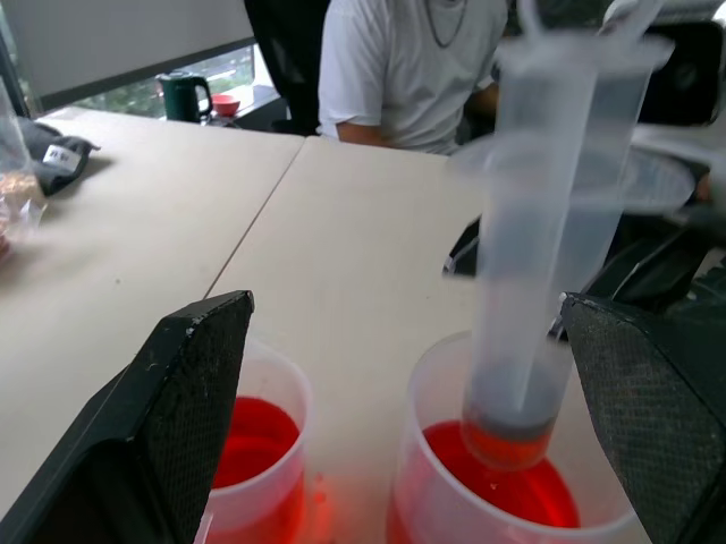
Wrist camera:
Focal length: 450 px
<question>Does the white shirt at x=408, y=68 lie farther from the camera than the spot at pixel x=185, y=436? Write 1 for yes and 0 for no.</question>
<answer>1</answer>
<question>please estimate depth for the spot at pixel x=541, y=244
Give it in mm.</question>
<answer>The spot at pixel x=541, y=244 sits about 113 mm away.</answer>
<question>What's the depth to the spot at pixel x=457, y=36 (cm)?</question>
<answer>92.9 cm or so.</answer>
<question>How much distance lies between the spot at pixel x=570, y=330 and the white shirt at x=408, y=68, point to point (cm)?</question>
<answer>~90.6 cm</answer>
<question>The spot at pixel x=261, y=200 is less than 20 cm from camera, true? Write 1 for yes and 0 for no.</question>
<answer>0</answer>
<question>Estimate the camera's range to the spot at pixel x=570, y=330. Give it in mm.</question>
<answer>I'd say 97 mm.</answer>
